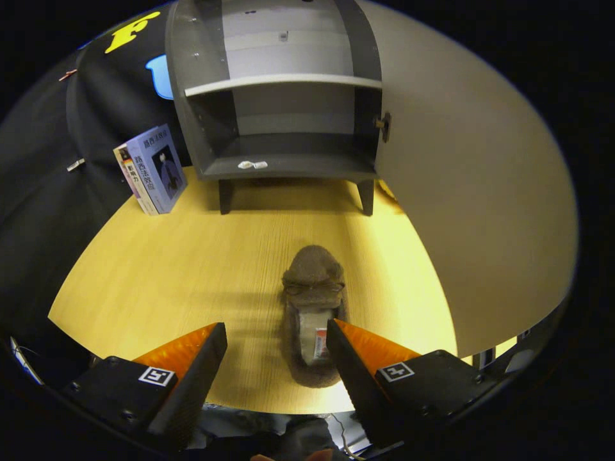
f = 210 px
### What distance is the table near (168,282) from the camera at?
31.6cm

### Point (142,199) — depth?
42.9cm

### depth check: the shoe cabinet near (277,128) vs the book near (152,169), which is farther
The shoe cabinet

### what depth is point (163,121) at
51.1cm

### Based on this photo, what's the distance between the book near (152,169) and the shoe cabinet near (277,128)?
39.6cm

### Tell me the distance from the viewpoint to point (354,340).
10.9cm

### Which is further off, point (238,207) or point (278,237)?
Point (238,207)

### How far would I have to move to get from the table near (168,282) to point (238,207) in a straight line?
26.1cm

